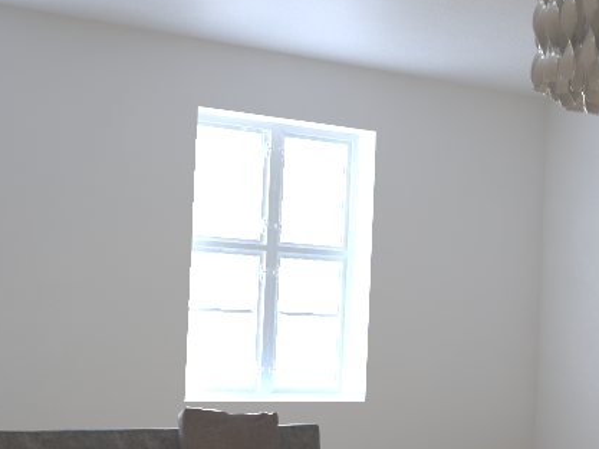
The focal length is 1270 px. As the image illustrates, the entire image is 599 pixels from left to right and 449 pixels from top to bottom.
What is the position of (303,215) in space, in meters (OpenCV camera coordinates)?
(0.03, -0.05, 8.12)

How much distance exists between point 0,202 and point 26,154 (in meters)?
0.30

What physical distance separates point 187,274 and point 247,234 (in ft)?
2.02

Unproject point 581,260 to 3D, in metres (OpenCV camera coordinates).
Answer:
(1.86, 0.23, 8.31)

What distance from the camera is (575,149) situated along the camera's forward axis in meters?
8.46

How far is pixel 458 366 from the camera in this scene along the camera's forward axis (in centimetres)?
831

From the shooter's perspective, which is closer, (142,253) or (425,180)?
(142,253)

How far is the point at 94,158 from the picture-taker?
725 cm

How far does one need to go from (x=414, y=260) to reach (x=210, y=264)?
133cm

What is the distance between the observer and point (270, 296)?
7.93m

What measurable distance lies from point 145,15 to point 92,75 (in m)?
0.49

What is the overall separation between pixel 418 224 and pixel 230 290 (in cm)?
130

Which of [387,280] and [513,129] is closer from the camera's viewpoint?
[387,280]

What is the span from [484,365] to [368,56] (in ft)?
7.28

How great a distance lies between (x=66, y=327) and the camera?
7.13 metres

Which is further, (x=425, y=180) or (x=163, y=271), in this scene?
(x=425, y=180)

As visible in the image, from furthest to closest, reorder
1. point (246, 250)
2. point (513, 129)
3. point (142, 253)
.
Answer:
point (513, 129) → point (246, 250) → point (142, 253)

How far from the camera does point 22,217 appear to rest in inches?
277

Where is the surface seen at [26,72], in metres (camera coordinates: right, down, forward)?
(-1.45, -0.81, 7.11)

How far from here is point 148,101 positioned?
24.3 feet

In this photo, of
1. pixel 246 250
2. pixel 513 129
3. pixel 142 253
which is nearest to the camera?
pixel 142 253

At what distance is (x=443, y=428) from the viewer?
8231 millimetres

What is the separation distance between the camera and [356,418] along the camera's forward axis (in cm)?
793
